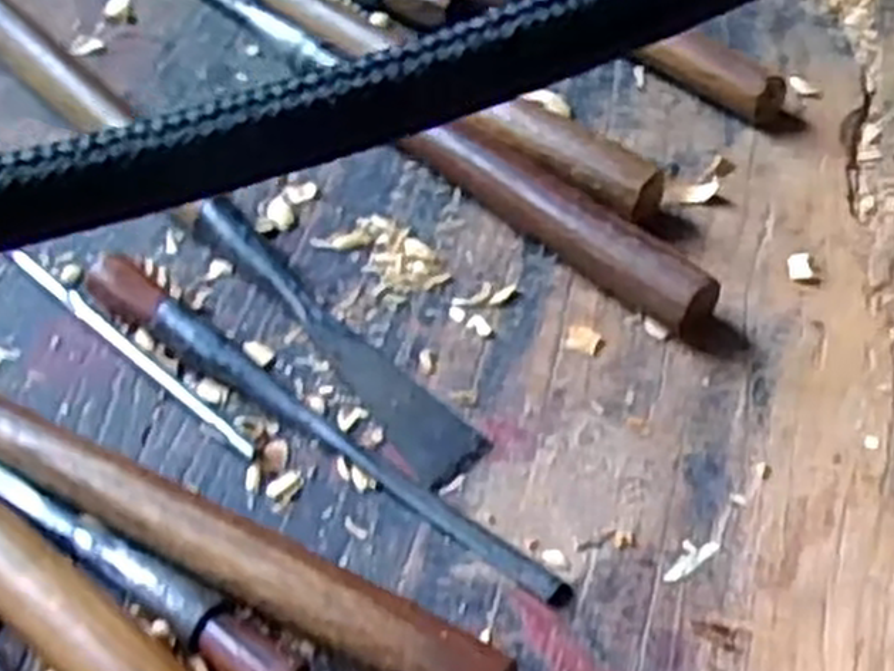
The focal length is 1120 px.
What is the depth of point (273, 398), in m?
0.276
